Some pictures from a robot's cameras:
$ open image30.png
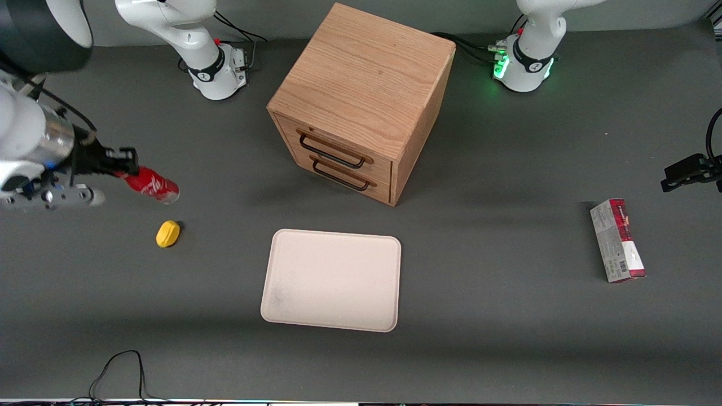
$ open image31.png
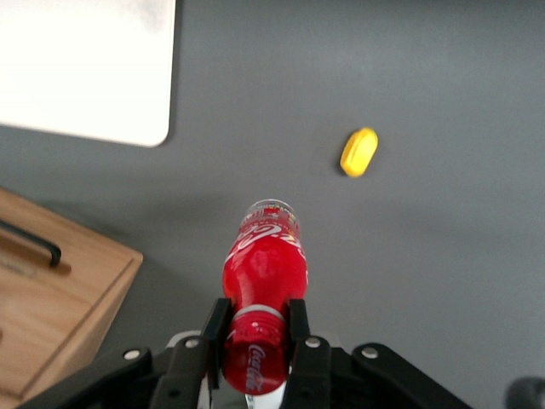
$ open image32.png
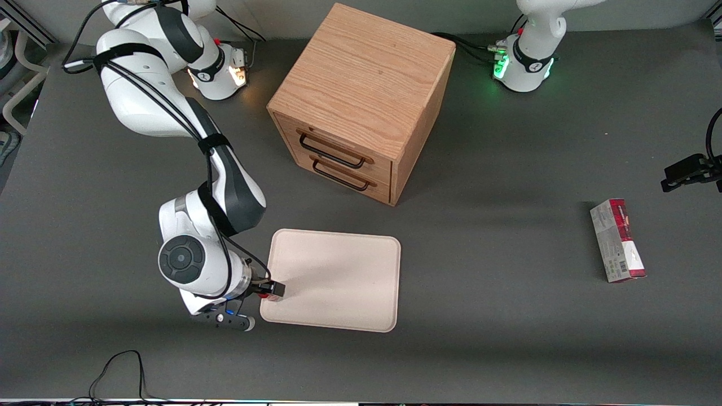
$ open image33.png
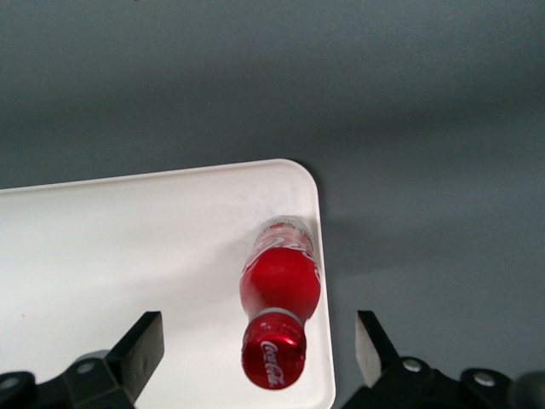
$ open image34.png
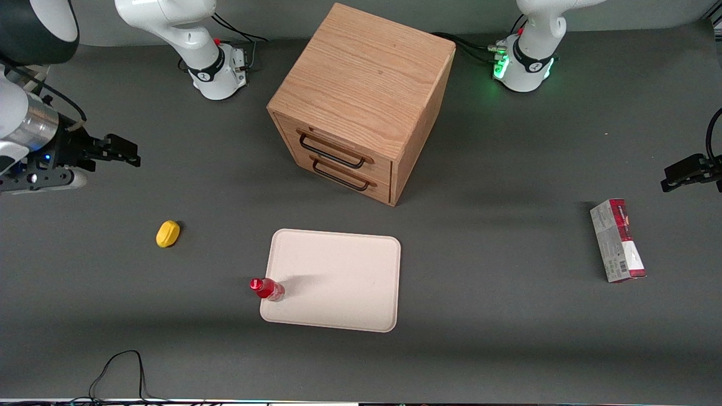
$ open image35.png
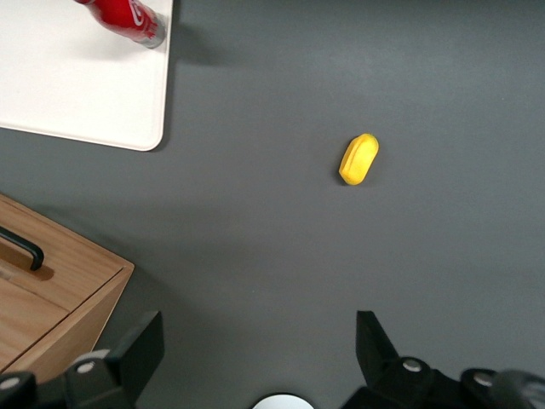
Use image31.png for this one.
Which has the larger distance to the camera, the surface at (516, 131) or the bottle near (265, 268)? The surface at (516, 131).
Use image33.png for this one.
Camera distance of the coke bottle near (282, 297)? 180mm.
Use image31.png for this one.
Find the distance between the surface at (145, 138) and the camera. 540mm.
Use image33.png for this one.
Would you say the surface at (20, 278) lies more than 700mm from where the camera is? Nope.
